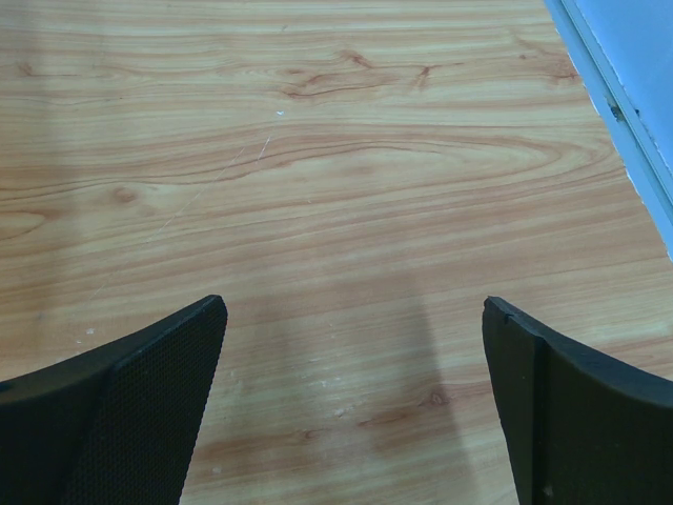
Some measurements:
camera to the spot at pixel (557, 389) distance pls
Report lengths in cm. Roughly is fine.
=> 9 centimeters
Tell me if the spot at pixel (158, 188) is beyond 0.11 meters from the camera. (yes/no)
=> yes
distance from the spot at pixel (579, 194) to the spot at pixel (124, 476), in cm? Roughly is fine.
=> 24 centimeters
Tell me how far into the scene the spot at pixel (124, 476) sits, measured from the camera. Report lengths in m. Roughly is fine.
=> 0.09 meters
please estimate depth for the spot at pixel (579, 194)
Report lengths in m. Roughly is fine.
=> 0.23 meters
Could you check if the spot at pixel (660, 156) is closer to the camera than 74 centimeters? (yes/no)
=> yes
